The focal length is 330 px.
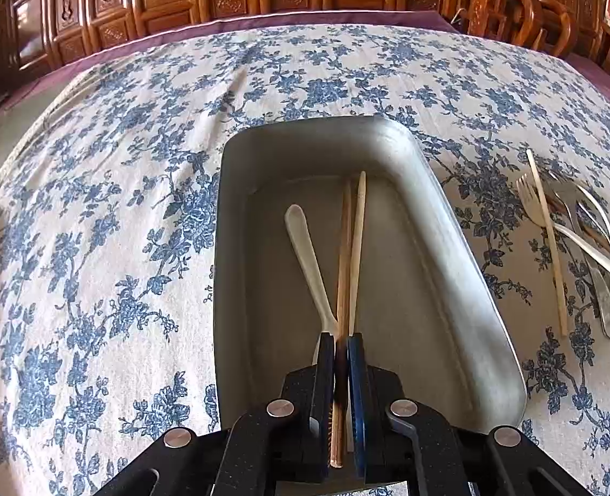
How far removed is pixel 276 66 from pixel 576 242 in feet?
1.30

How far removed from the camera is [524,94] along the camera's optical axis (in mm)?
359

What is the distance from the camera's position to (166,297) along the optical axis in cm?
20.1

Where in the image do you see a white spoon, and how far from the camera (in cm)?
(307, 260), 20.1 cm

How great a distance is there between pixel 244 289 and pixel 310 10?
3.823ft

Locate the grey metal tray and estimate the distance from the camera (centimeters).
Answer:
(456,260), 15.9 centimeters

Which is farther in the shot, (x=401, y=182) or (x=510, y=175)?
(x=510, y=175)

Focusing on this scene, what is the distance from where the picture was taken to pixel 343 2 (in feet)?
3.10

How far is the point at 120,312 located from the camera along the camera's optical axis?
0.643 ft

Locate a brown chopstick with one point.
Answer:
[343,260]

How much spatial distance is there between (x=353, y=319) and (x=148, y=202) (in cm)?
19.1

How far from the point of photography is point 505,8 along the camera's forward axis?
1.976ft

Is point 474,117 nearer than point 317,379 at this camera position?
No

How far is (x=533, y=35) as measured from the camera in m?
0.53

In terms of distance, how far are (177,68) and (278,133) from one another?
1.095 feet

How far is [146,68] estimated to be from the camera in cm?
44.5

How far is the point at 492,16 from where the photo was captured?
65.7 cm

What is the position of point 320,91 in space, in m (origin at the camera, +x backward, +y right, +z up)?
(-0.342, 0.014, 0.175)

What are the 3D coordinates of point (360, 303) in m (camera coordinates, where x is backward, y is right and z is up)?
(-0.190, 0.032, -0.032)

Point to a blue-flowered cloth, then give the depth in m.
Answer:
(88,228), 0.242 m
